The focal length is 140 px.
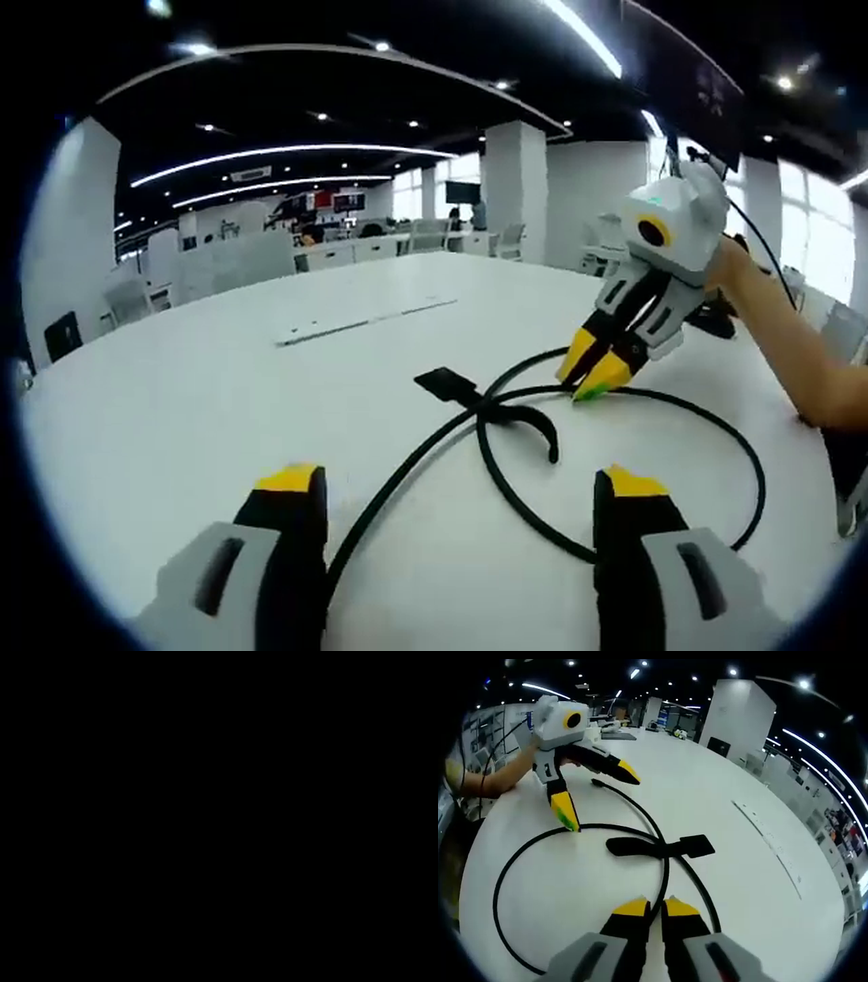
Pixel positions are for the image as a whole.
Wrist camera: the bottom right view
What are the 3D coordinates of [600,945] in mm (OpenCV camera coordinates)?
(-25, 58, 44)

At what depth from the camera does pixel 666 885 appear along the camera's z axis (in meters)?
0.130

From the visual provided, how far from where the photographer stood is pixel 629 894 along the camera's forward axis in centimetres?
12.0

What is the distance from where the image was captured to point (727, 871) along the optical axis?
158 mm

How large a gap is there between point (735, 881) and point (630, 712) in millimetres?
6631

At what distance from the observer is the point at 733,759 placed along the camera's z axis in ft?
7.502

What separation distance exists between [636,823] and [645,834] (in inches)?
1.03

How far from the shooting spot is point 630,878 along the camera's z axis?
0.133 m

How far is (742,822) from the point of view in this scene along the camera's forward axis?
255 millimetres

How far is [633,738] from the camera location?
0.717 metres

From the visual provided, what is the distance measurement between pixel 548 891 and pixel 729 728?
3.201 meters

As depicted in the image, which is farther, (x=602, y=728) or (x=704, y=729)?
(x=704, y=729)

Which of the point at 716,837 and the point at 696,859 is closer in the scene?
the point at 696,859

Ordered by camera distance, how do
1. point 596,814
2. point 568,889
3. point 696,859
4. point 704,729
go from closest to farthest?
1. point 568,889
2. point 696,859
3. point 596,814
4. point 704,729

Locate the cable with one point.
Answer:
(504, 872)

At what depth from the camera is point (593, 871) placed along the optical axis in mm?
130

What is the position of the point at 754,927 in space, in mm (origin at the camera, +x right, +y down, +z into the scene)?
(119, 122, 97)

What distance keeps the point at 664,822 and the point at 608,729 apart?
91.5 centimetres

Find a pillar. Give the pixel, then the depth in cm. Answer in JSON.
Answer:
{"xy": [733, 719], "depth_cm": 194.4}
